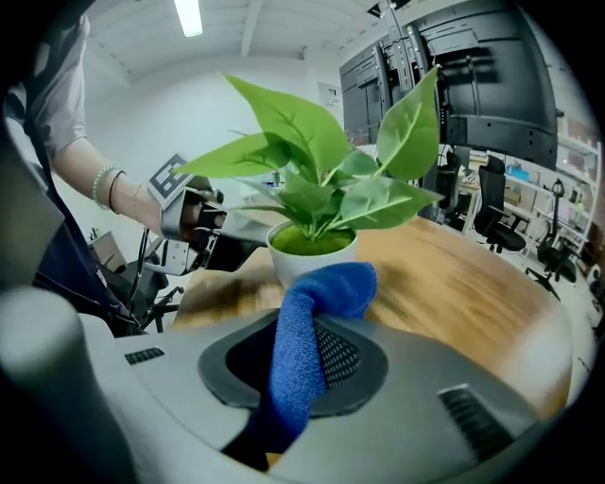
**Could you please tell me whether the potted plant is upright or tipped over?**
It is upright.

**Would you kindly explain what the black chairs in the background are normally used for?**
They are normally used for sitting on, such as while working at a desk.

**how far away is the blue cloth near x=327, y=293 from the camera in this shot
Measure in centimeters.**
10.3

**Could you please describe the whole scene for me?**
A leafy green plant in a white pot stands on a wooden table, with a blue cloth held in front of it by a grey gripper. On the left, a person's arm reaches in with a handheld device that has a black-and-white square marker. Behind the table is a bright white room with black office chairs, shelves and a large dark screen seen from the back.

